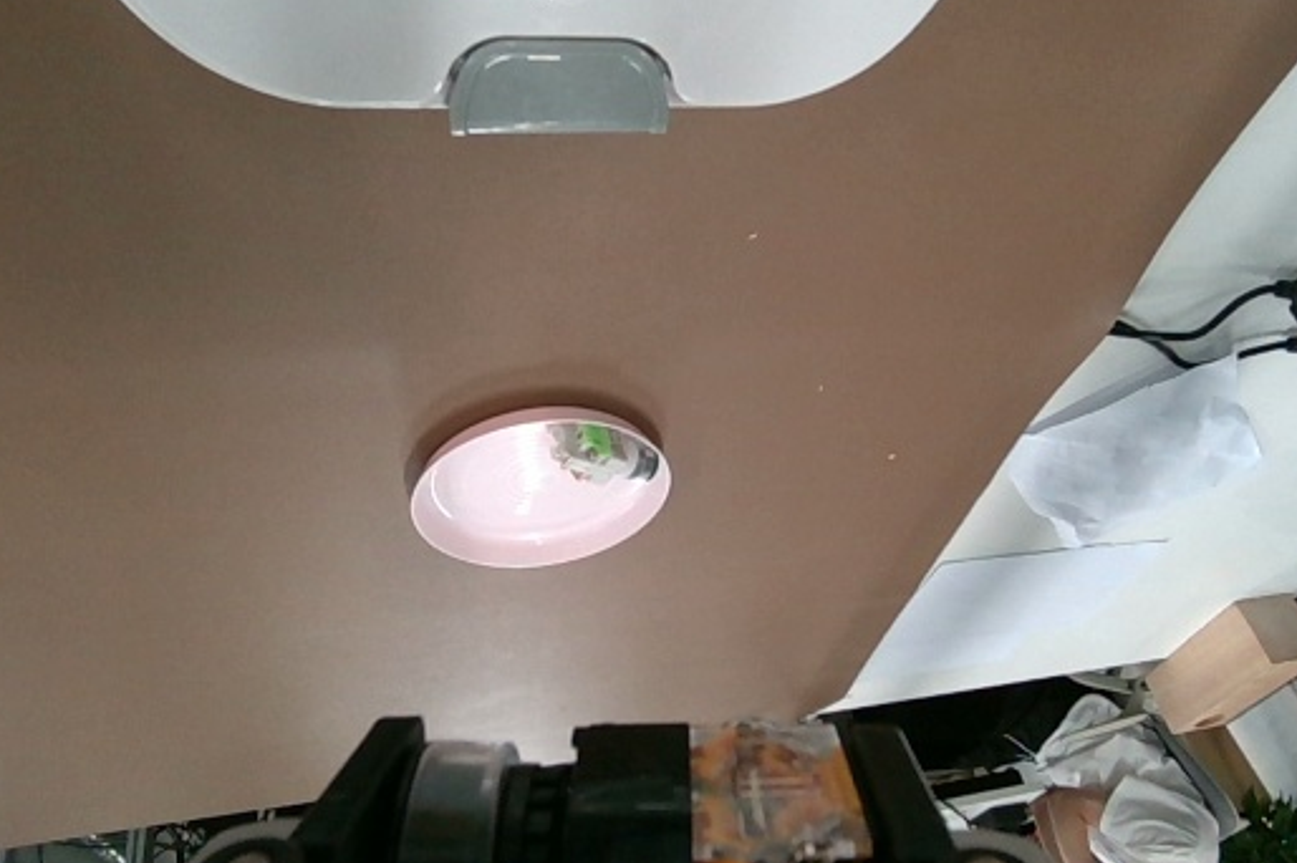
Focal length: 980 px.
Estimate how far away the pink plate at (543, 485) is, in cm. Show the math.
Real size ≈ 17.8 cm
Opposite edges: (415, 488), (667, 488)
Apparent size = 667 − 415 = 252 px
Distance = focal length × real size / apparent size = 980 × 17.8 / 252 = 69.2 cm
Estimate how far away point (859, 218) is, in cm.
56.3
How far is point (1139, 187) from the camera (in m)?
0.594
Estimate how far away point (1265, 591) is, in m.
1.290
